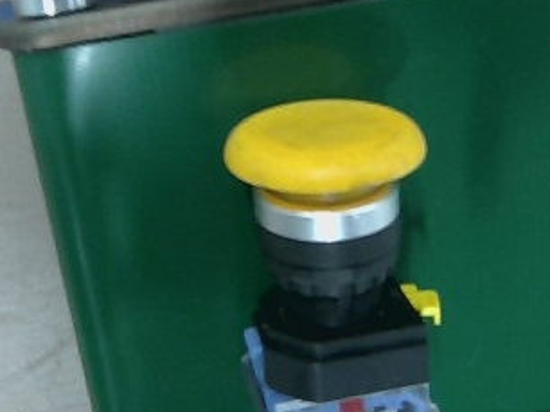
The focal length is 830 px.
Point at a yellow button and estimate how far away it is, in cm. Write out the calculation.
Position in the image: (319, 148)
Edges: (225, 149), (425, 149)
Size in pixels = 425 − 225 = 200 px
True size ≈ 4.0 cm
Distance = focal length × true size ÷ size in pixels = 830 × 4.0 ÷ 200 = 16.6 cm
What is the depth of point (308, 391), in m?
0.170
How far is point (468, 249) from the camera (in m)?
0.196
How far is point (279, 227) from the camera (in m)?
0.169
